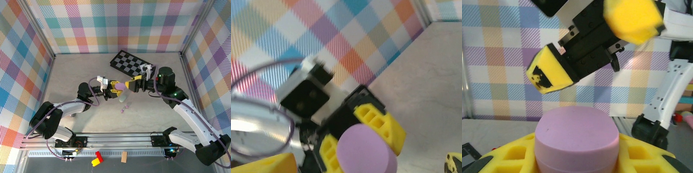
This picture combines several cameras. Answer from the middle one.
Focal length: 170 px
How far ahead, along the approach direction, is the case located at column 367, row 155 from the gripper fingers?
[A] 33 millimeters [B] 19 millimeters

[A] 33 millimeters

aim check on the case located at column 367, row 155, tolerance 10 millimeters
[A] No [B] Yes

[A] No

